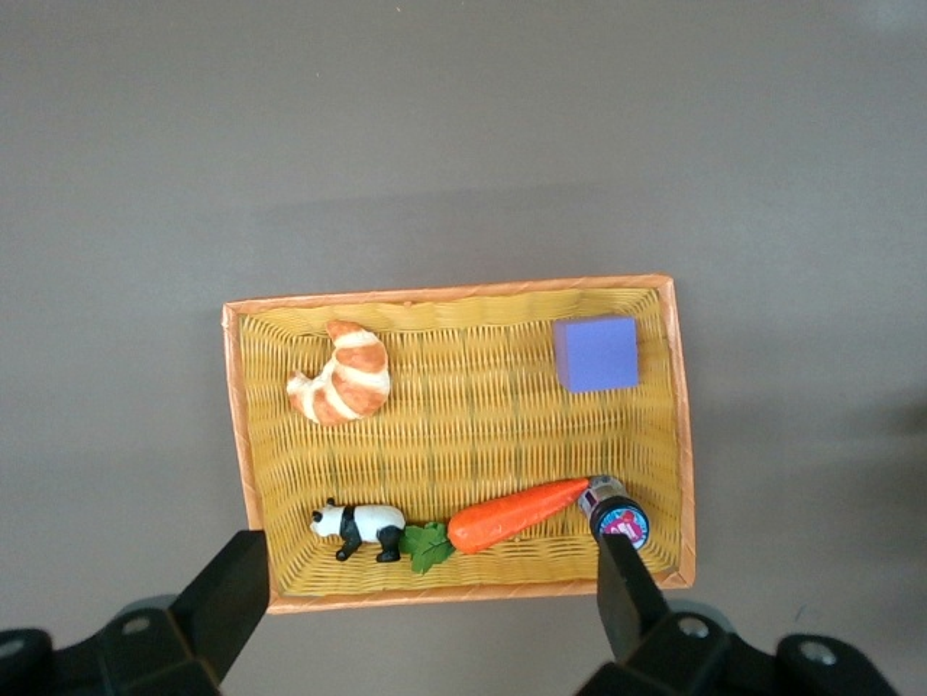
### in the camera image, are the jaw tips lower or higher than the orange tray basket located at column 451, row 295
lower

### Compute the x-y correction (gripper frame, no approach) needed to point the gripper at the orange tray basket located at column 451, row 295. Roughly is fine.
left: 1 centimeter and up: 8 centimeters

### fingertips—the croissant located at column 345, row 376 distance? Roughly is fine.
36 centimeters

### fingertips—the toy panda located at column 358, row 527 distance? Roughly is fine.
39 centimeters

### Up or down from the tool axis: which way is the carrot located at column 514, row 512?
down

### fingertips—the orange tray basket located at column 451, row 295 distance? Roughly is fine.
34 centimeters

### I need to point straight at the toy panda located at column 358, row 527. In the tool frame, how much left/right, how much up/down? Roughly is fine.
left: 9 centimeters, then down: 13 centimeters

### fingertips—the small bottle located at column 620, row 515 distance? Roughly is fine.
35 centimeters

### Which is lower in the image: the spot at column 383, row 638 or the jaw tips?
the spot at column 383, row 638

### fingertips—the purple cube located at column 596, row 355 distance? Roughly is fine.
35 centimeters

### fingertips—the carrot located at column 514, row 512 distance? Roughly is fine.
38 centimeters

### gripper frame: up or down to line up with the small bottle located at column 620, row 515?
down

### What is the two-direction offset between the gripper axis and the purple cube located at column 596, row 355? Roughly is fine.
right: 12 centimeters, then up: 3 centimeters

